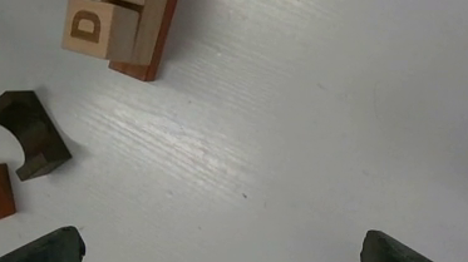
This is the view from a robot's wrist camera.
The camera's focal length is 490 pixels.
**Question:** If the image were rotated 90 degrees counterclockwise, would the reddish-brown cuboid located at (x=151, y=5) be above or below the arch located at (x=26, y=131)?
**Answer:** above

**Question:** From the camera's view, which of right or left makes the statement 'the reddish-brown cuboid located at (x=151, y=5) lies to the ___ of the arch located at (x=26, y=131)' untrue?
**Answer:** left

